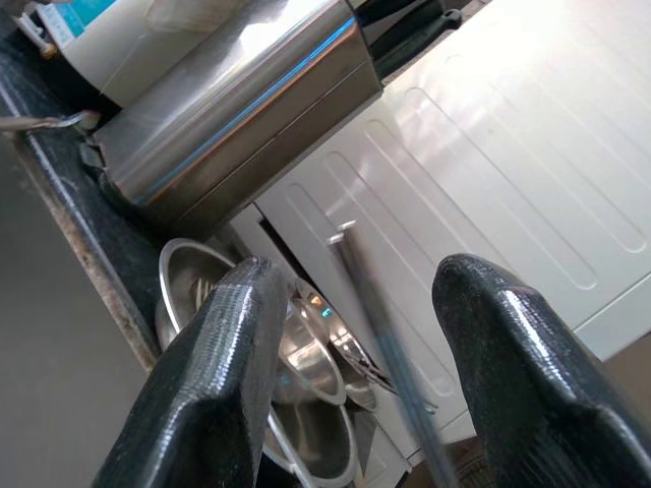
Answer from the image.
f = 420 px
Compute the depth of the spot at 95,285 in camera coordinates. about 24.1 cm
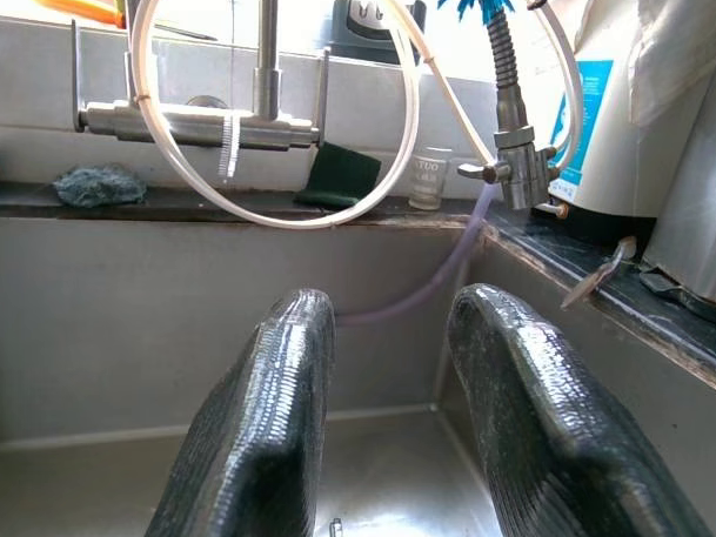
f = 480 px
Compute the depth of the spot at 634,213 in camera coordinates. about 38.5 cm
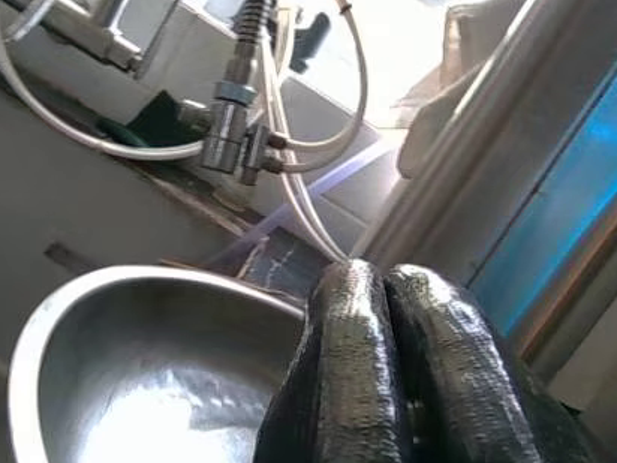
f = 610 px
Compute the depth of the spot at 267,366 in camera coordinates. about 21.7 cm
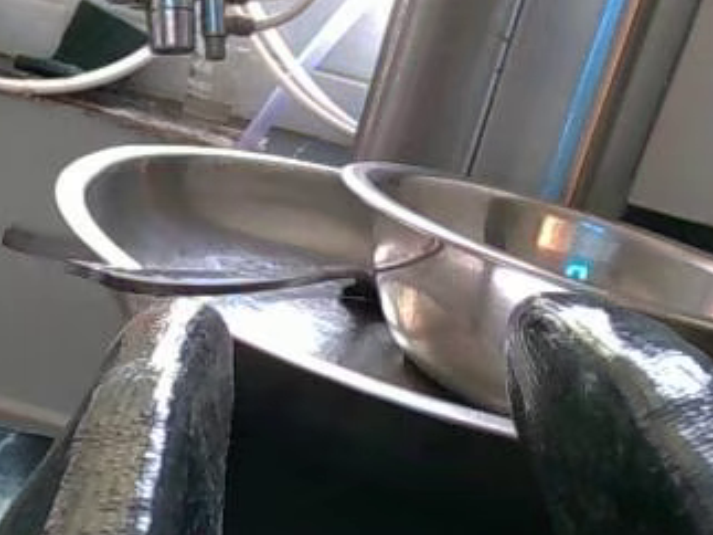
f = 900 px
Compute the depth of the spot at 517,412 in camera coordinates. about 10.4 cm
